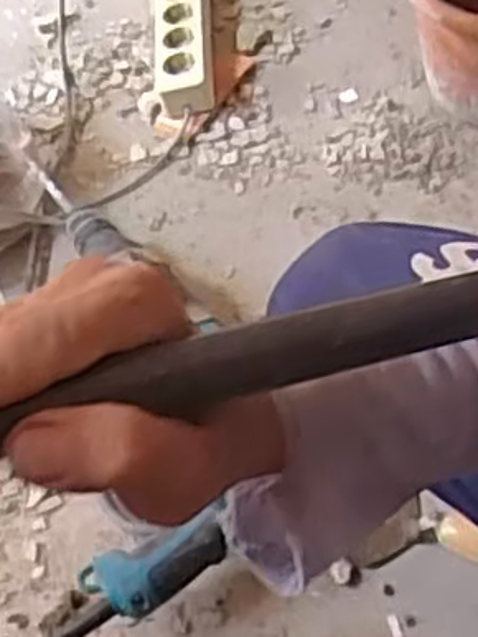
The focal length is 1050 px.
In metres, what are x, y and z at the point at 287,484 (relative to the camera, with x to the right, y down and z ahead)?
(0.018, 0.060, 0.384)

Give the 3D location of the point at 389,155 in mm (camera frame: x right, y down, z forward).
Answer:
(154, -167, 1061)

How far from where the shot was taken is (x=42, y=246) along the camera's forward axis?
41.48 inches

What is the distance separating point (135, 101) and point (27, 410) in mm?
924

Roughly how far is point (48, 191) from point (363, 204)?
1.033ft

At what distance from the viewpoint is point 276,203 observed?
3.465 ft

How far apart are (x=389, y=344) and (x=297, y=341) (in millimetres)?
30

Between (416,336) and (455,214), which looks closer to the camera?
(416,336)

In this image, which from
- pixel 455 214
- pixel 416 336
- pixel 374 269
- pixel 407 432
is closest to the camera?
pixel 416 336

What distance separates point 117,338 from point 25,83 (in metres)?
0.974

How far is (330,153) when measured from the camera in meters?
1.080

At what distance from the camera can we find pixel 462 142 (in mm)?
1055

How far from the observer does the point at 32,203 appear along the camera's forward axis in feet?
3.573

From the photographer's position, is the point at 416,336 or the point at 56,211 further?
the point at 56,211

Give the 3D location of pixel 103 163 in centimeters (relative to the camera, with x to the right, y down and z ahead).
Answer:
(-14.4, -16.5, 111.7)

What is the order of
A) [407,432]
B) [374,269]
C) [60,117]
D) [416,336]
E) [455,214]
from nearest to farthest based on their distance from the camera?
[416,336] → [407,432] → [374,269] → [455,214] → [60,117]

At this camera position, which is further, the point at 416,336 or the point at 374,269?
the point at 374,269

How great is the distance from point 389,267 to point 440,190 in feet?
1.399

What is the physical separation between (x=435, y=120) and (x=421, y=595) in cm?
50.4

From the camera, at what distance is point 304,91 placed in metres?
1.139

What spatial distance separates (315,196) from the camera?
3.458 feet

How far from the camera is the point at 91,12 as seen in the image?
127.0 cm

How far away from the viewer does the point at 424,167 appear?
1.044 meters
